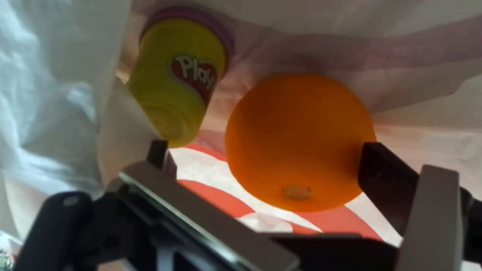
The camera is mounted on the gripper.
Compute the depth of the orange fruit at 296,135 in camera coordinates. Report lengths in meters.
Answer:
0.157 m
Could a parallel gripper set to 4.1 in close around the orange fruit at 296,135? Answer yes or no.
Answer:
yes
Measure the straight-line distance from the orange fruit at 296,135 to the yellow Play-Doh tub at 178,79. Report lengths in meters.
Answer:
0.057 m
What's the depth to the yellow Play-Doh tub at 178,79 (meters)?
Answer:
0.154 m
